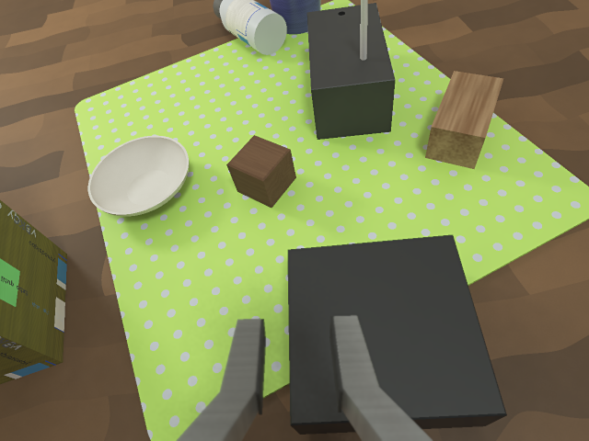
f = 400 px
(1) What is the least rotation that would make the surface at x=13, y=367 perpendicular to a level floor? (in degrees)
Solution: 0
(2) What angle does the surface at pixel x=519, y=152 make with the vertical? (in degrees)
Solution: 90
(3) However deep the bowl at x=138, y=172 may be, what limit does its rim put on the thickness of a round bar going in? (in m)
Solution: 0.08
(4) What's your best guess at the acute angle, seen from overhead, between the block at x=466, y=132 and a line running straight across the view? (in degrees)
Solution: 64
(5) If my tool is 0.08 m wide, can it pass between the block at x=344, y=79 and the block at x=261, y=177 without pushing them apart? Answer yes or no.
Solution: no
